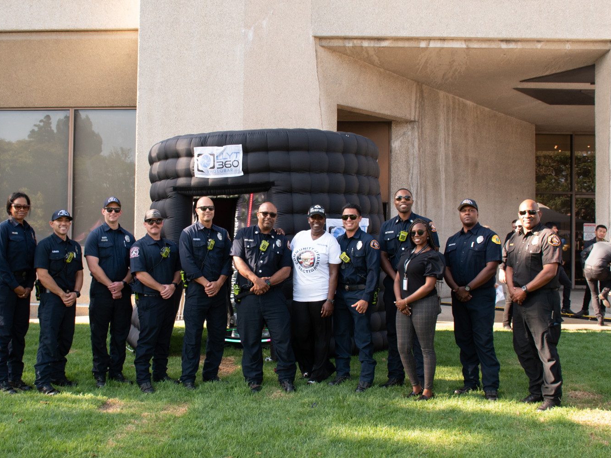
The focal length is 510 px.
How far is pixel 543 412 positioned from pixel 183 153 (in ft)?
15.4

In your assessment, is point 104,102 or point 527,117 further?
point 527,117

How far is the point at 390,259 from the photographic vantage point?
5.22m

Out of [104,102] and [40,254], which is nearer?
[40,254]

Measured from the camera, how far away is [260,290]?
476cm

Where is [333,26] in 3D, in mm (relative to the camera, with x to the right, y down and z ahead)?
(521, -3782, 9621)

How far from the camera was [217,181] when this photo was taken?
19.9ft

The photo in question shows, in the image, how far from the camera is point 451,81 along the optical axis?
11.9 metres

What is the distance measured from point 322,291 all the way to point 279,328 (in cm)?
54

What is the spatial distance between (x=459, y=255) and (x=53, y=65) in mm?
9744

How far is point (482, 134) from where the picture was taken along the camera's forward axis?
46.3ft

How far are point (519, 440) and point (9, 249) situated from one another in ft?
14.7

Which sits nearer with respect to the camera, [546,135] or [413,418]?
[413,418]

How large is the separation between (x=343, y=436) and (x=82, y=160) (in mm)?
9988

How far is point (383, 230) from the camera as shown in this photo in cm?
529

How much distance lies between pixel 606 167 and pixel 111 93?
1028cm

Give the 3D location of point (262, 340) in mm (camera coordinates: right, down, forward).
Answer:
(-522, 1366, 6284)

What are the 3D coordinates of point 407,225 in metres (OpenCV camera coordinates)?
(1.01, -0.03, 5.12)

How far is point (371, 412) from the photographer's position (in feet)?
13.4

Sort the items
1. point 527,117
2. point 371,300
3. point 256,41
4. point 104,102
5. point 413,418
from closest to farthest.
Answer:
point 413,418
point 371,300
point 256,41
point 104,102
point 527,117

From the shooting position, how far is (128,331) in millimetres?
4954

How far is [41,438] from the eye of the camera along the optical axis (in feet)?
11.5

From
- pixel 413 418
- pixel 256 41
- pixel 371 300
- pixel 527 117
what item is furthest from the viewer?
pixel 527 117
